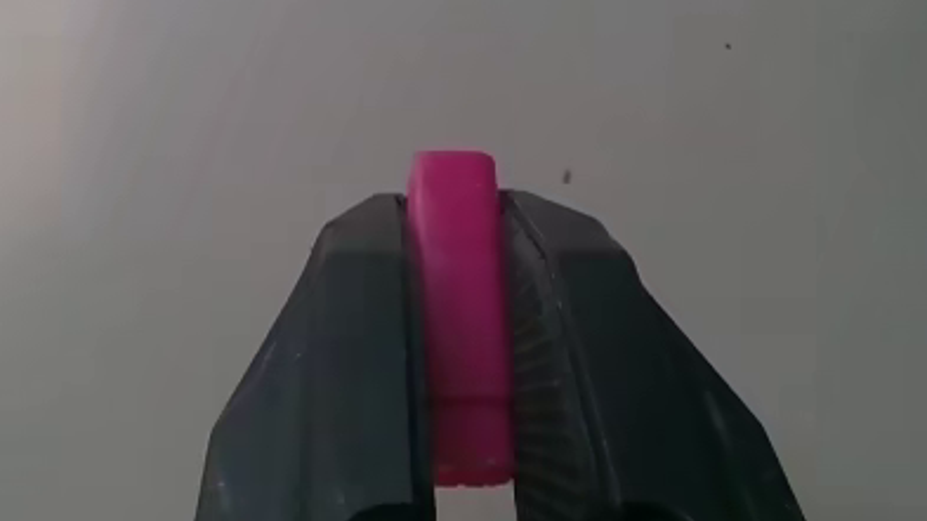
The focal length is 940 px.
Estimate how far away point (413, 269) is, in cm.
7.9
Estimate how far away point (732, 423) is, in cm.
6.5
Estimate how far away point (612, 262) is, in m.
0.076
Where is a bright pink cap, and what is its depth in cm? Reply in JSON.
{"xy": [454, 192], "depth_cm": 9.2}
